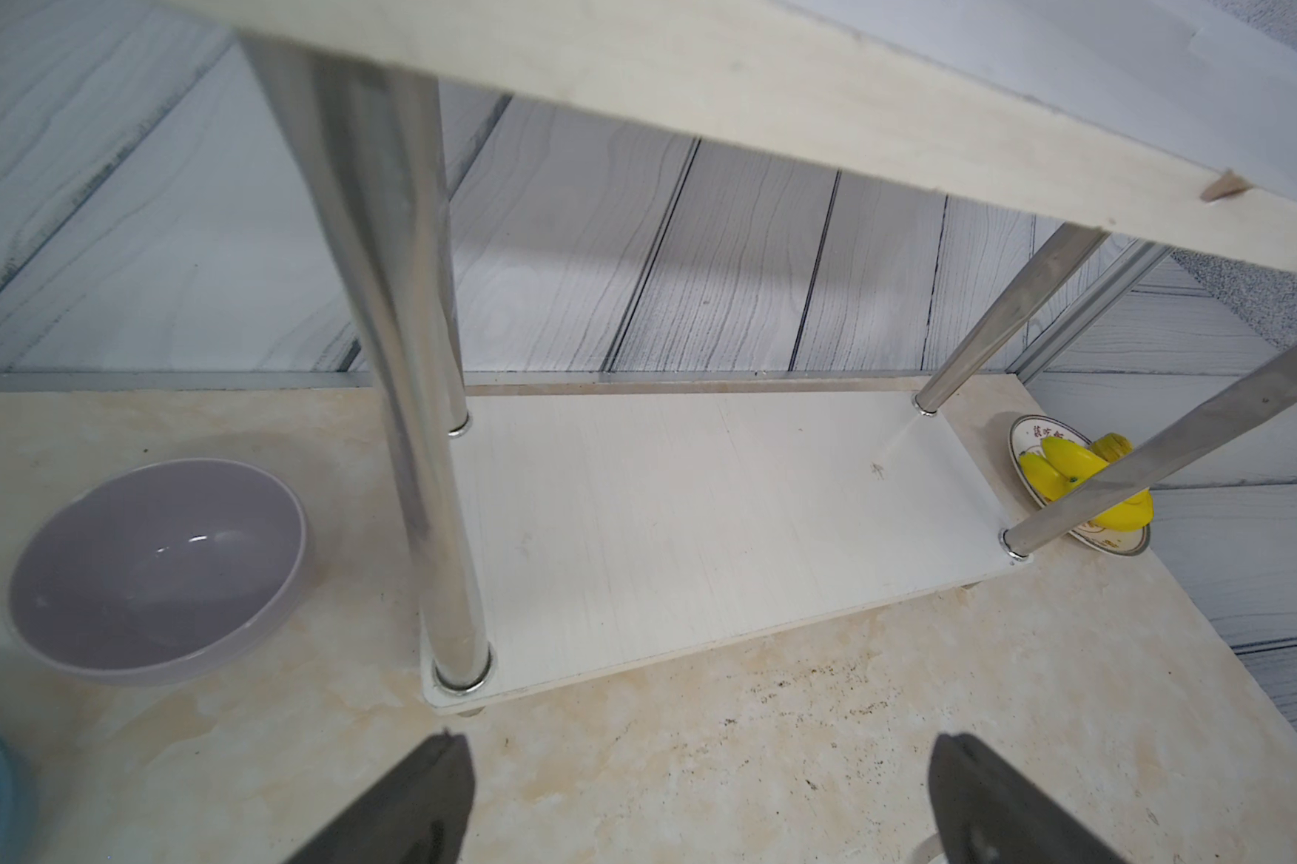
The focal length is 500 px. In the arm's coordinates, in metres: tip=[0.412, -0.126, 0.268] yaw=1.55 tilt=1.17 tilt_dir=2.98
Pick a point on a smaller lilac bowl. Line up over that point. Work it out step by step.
Smaller lilac bowl: at (153, 583)
Spot straight below the gripper: (550, 844)
Error right in the picture ≈ -0.236 m
Error up in the picture ≈ 0.106 m
Picture right, in the arm's axes = (cos(yaw), sin(yaw)) = (cos(1.55), sin(1.55)) = (0.021, 1.000)
Picture up, in the arm's axes = (-sin(yaw), cos(yaw)) = (-1.000, 0.021)
Move = error right × picture right + error up × picture up = -0.236 × (0.021, 1.000) + 0.106 × (-1.000, 0.021) = (-0.111, -0.234) m
New position = tip + move = (0.412, -0.126) + (-0.111, -0.234) = (0.301, -0.360) m
Length of the move = √((-0.111)² + (-0.234)²) = 0.259 m
Lined up already (within 0.02 m)? 0.259 ≥ 0.02, so no
